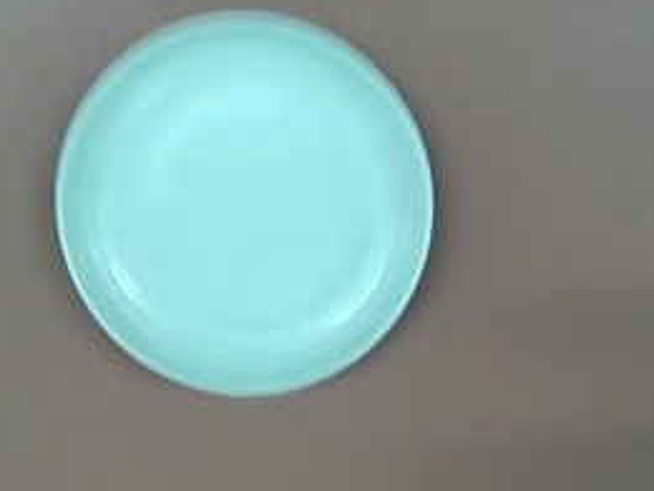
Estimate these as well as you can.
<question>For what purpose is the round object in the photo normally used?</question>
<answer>Serving or holding food.</answer>
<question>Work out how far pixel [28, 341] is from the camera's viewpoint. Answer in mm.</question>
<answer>Around 555 millimetres.</answer>
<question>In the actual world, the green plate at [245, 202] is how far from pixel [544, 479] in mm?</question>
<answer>My estimate is 239 millimetres.</answer>
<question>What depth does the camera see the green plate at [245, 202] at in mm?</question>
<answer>The depth is 536 millimetres.</answer>
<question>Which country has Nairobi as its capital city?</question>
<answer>Nairobi is the capital city of Kenya.</answer>
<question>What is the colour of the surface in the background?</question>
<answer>The surface is greyish-brown.</answer>
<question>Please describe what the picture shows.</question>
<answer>The picture shows a single empty, round, pale turquoise-green plate resting on a plain greyish-brown surface.</answer>
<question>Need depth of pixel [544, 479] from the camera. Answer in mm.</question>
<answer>567 millimetres from the camera.</answer>
